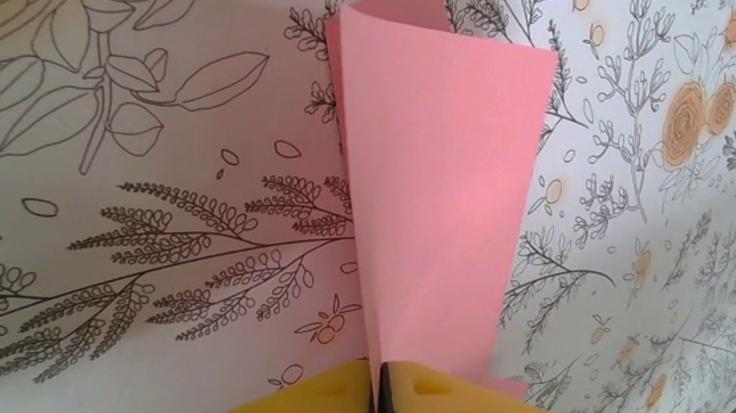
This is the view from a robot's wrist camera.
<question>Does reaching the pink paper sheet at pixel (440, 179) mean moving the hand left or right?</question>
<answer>Hmm, right.</answer>
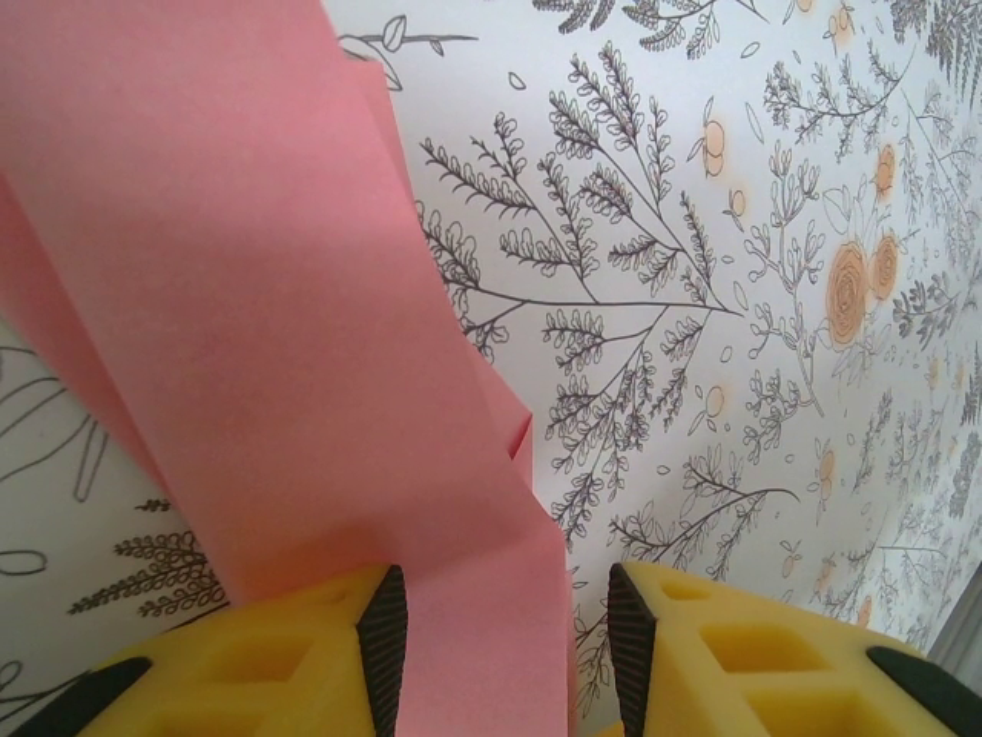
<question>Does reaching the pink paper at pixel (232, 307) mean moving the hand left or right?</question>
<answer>Hmm, left.</answer>
